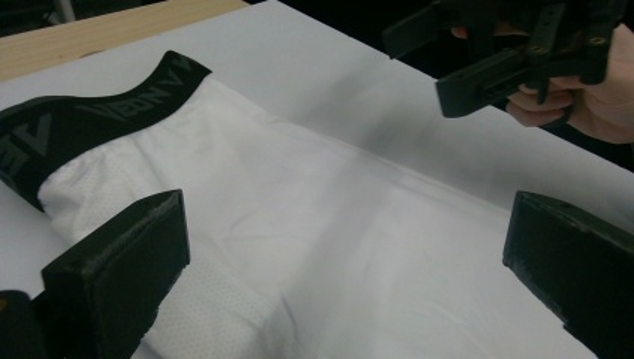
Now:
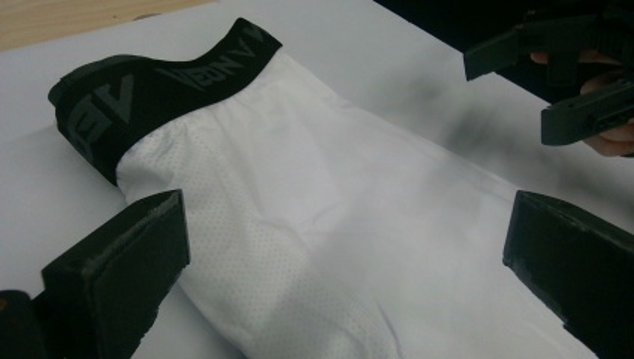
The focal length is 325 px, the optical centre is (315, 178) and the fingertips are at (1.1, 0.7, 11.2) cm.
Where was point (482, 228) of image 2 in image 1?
[395, 221]
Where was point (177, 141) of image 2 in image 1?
[91, 168]
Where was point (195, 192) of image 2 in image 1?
[107, 211]
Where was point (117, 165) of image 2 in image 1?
[37, 193]
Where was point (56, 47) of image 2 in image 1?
out of view
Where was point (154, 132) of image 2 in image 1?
[71, 162]
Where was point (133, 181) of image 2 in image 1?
[58, 206]
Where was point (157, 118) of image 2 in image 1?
[74, 150]
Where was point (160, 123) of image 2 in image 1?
[77, 153]
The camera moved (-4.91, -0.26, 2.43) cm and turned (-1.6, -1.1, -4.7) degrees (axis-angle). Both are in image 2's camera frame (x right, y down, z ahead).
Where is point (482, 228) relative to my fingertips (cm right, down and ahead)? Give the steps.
Match in image 1: (395, 221)
Lens distortion: small
Corrected for the turn = (395, 221) rotated by (1.6, 1.1, 4.7) degrees = (398, 219)
Shift in x = 398 - 482 = -84 px
Pixels from centre = 398 - 315 = 83 px
Depth = (focal length * move right - pixels from centre * move ahead) / shift = (325 * (-4.91) - 83 * 2.43) / (-84) = (-1595.75 - 201.69) / (-84) = -1797.44 / (-84) = 21.4 cm
Right of the camera = (x - centre x) * depth / focal length = (482 - 315) * 21.4 / 325 = 11.0 cm
Down from the camera = (y - centre y) * depth / focal length = (228 - 178) * 21.4 / 325 = 3.3 cm
From the fingertips = (right, down, depth) - fingertips = (11.0, 3.3, 21.4) - (1.1, 0.7, 11.2) = (9.9, 2.6, 10.2) cm
Would closing now pinch that exact spot? no
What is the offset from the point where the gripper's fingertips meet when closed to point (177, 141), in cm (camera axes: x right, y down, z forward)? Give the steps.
Match in image 1: (91, 168)
Lens distortion: small
Corrected for the turn = (91, 168) rotated by (1.6, 1.1, 4.7) degrees = (102, 141)
Shift in x = 102 - 177 = -75 px
Pixels from centre = 102 - 315 = -213 px
Depth = (focal length * move right - pixels from centre * move ahead) / shift = (325 * (-4.91) - (-213) * 2.43) / (-75) = (-1595.75 - (-517.59)) / (-75) = -1078.16 / (-75) = 14.4 cm
Right of the camera = (x - centre x) * depth / focal length = (177 - 315) * 14.4 / 325 = -6.1 cm
Down from the camera = (y - centre y) * depth / focal length = (141 - 178) * 14.4 / 325 = -1.6 cm
From the fingertips = (right, down, depth) - fingertips = (-6.1, -1.6, 14.4) - (1.1, 0.7, 11.2) = (-7.2, -2.3, 3.2) cm
Would closing now pinch that exact spot? no
